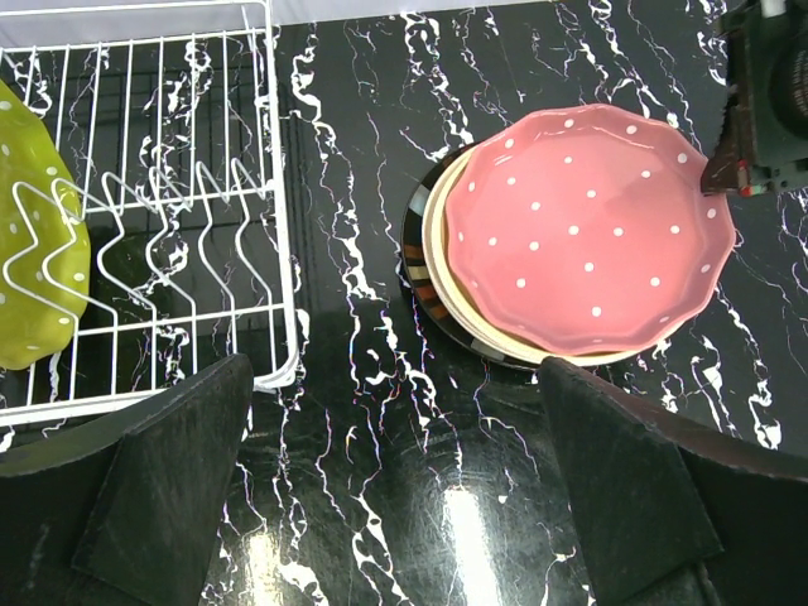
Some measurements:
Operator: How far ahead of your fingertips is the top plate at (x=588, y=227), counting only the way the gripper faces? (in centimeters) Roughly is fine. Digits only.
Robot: 20
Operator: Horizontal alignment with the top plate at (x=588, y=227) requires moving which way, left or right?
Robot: right
